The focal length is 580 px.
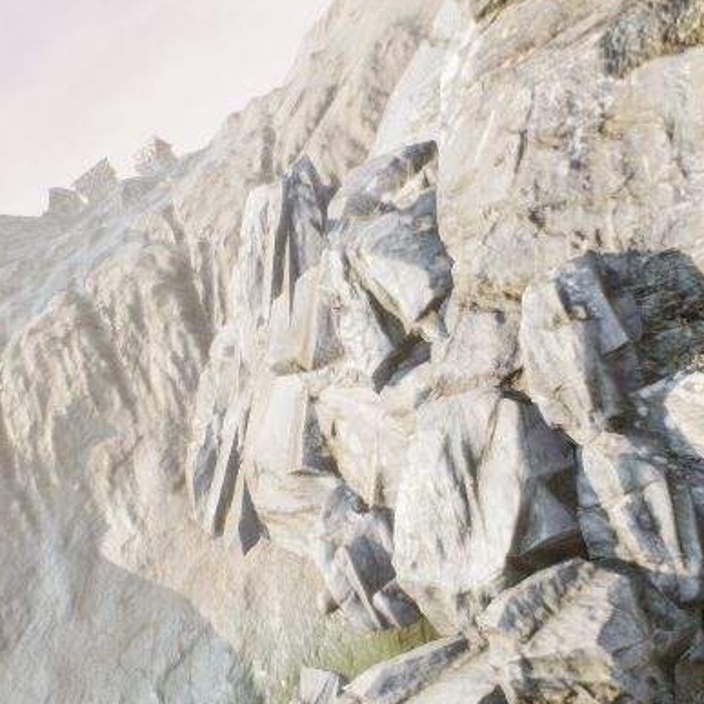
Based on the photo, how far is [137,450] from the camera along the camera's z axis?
1250 inches

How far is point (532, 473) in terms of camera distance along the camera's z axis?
1502 centimetres

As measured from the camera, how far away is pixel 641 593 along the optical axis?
13106 mm

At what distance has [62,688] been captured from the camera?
2263 cm

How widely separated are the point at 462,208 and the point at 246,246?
42.4ft

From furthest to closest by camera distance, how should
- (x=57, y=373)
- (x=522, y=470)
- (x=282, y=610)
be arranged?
(x=57, y=373), (x=282, y=610), (x=522, y=470)

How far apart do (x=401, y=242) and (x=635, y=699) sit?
46.2 feet

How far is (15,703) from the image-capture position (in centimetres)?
2284

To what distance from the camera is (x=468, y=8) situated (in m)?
20.0

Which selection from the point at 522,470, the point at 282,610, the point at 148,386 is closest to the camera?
the point at 522,470

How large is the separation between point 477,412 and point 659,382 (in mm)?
4576

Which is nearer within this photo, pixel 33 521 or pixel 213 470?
pixel 213 470

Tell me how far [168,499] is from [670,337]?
23.1m

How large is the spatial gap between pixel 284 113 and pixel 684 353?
43.3m

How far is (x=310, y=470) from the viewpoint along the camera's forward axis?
22.3 meters

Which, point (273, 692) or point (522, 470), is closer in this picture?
point (522, 470)

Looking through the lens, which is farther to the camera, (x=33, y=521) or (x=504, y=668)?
(x=33, y=521)

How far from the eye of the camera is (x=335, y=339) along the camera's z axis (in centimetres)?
2291

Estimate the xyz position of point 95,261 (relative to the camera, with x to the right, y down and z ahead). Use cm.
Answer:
(-2331, -810, 5098)

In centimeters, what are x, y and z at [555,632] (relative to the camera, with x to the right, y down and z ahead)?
(432, 610, 1269)

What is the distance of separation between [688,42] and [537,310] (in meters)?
6.66

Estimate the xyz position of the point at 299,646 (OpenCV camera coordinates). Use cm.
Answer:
(-188, 1034, 1928)

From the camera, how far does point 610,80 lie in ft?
53.5
